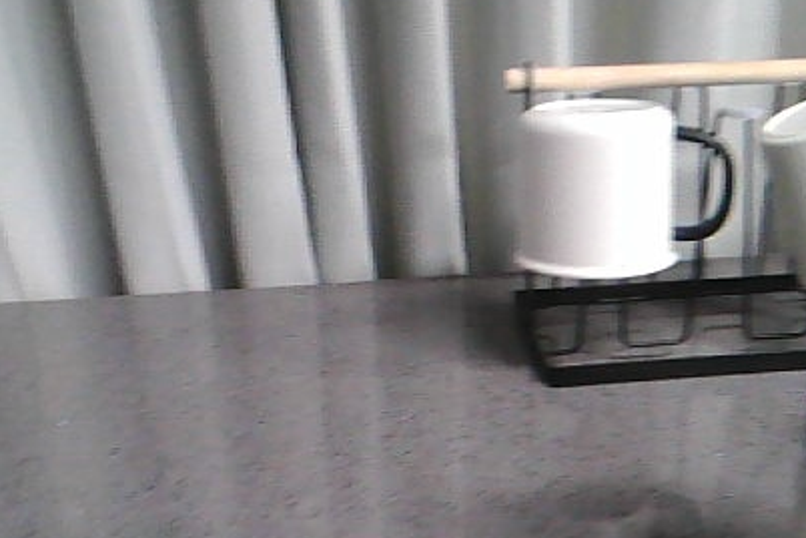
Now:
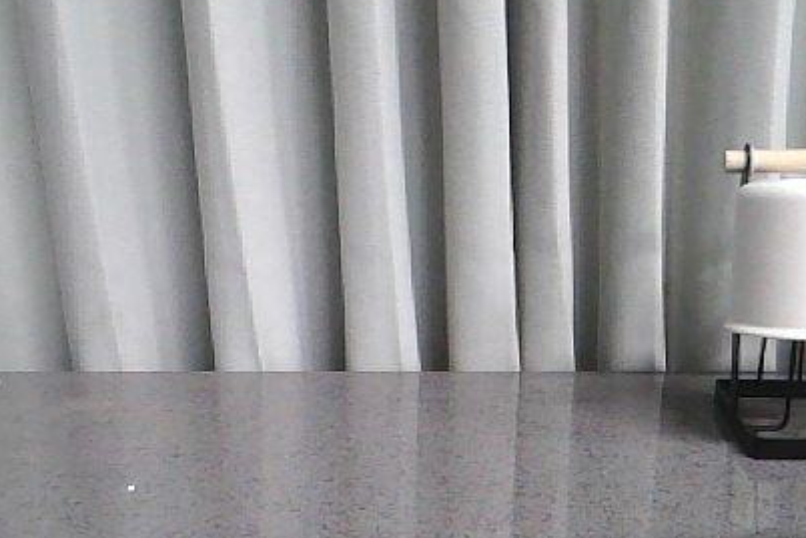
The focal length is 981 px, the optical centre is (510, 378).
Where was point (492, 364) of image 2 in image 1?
[285, 278]
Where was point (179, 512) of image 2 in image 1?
out of view
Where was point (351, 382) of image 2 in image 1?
[132, 311]
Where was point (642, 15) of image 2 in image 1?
out of view
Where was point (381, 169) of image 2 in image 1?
[137, 73]
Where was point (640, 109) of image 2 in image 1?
[422, 3]
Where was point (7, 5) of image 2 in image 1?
out of view
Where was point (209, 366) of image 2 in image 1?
out of view
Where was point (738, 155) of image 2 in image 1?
[520, 74]
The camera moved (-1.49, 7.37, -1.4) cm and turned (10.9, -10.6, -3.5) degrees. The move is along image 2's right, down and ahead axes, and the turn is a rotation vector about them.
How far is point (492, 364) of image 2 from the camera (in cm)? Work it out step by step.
Match in image 1: (285, 278)
Lens distortion: small
Without the rotation = (285, 278) rotated by (-10.9, 10.6, 3.5) degrees = (472, 458)
Parallax in y = 458 − 364 = 94 px
Pixels from centre = 458 − 378 = 80 px
Depth = (focal length × move down − pixels from centre × move ahead) ÷ parallax = (981 × 7.37 − 80 × (-1.4)) ÷ 94 = (7229.97 − (-112)) ÷ 94 = 7341.97 ÷ 94 = 78.1 cm
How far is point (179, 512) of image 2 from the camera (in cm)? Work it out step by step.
Match in image 1: out of view, so can't triangulate
Depth ≈ 50.5 cm
